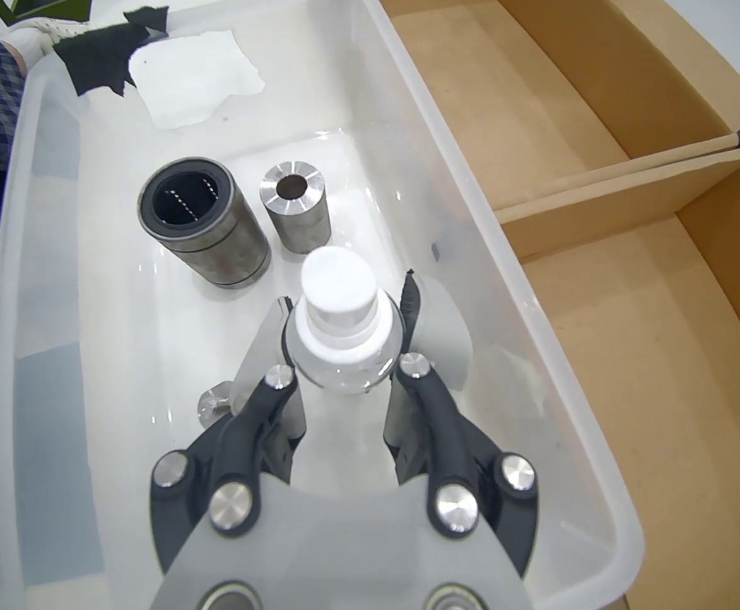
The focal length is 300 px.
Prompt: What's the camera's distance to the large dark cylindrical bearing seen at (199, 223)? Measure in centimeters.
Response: 14.4

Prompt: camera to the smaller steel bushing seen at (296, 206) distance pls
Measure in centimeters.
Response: 16.9

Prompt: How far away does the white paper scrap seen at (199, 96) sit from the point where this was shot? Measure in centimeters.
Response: 18.8

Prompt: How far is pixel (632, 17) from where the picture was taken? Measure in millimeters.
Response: 206

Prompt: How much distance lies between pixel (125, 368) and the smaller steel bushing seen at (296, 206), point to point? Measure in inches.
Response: 6.1

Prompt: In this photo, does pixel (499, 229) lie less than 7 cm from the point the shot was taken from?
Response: no

